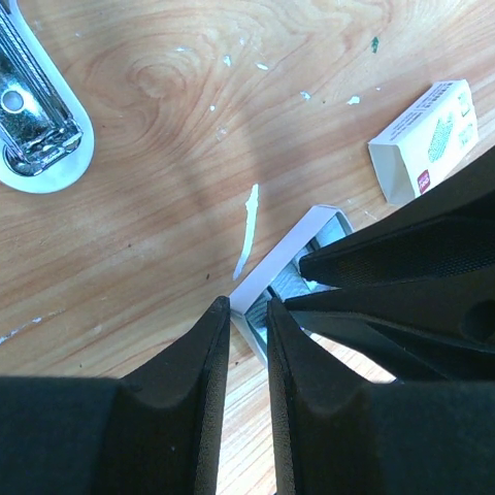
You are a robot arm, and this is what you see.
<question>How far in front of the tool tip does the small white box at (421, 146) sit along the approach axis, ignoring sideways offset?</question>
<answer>6.9 cm</answer>
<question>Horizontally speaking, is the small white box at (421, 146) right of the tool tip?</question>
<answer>yep</answer>
